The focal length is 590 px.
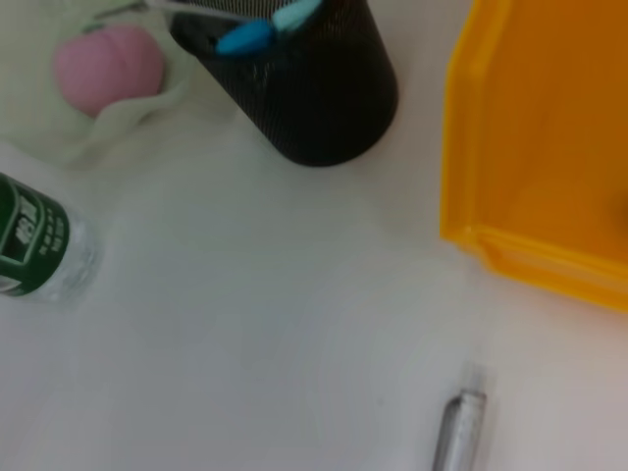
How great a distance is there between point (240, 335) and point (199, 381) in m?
0.031

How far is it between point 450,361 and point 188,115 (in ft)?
0.713

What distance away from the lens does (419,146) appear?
0.309 m

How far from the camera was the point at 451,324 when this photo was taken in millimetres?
272

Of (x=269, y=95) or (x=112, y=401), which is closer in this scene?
(x=269, y=95)

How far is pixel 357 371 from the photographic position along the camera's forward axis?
27.9 centimetres

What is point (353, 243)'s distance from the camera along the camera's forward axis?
0.303 meters

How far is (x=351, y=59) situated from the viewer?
0.865 feet

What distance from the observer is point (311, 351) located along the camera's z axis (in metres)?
0.290

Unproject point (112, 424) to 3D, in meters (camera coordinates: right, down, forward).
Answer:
(-0.109, 0.098, 0.313)

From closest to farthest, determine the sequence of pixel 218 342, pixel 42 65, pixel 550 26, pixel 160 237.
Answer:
1. pixel 550 26
2. pixel 218 342
3. pixel 160 237
4. pixel 42 65

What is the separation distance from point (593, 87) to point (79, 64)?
273 millimetres

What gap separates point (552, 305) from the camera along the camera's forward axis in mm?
261

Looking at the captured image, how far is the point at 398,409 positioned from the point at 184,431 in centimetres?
10.9

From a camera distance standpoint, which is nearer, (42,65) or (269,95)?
(269,95)

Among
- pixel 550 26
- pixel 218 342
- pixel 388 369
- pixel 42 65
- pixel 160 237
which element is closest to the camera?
pixel 550 26

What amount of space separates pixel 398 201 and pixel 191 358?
0.135 meters

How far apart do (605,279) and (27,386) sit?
304 mm

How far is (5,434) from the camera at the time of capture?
0.334m

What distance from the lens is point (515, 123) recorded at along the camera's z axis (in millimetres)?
233

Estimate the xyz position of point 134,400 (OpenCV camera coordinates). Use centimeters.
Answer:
(-9.7, 8.6, 31.4)

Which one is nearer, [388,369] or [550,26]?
[550,26]

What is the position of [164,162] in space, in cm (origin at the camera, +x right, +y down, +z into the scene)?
(-9.5, -4.6, 36.3)
